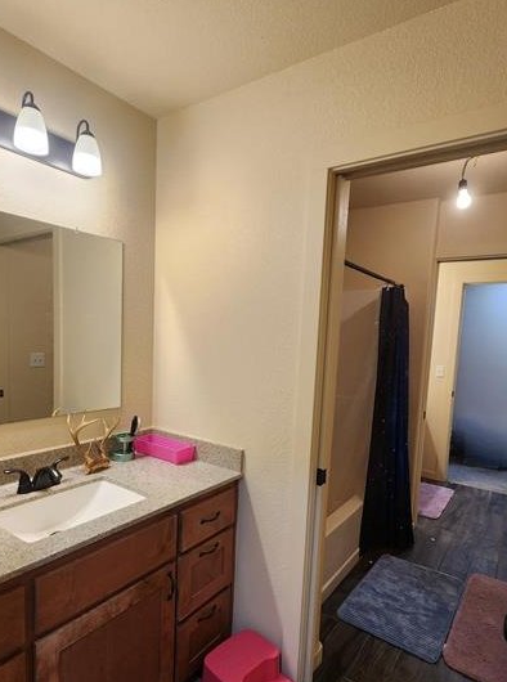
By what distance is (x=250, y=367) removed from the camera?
1.75 meters

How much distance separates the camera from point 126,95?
6.21 ft

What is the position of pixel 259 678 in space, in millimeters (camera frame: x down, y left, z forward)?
(1341, -23, 1457)

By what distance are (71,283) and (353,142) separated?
1.27 meters

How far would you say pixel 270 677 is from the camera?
150 cm

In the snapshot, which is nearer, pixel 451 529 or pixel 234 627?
pixel 234 627

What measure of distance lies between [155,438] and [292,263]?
1.11 m

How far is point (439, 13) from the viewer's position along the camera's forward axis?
1347mm

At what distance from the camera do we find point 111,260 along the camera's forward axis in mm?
1915

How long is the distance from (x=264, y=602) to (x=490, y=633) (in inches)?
49.9

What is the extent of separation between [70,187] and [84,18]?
22.2 inches

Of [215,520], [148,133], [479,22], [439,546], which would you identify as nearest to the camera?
[479,22]

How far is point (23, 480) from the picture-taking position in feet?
4.77

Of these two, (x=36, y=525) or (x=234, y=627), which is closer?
(x=36, y=525)

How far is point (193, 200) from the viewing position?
195 centimetres

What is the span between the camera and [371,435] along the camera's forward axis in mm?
2865

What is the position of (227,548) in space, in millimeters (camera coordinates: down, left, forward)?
(938, 118, 1701)

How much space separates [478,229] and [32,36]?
286 cm

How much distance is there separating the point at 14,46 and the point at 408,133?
145cm

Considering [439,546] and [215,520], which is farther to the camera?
[439,546]

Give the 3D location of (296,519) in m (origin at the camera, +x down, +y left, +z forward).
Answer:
(0.74, -0.18, 1.58)

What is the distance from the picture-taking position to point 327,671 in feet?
5.58

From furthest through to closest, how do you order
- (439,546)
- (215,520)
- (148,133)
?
(439,546)
(148,133)
(215,520)
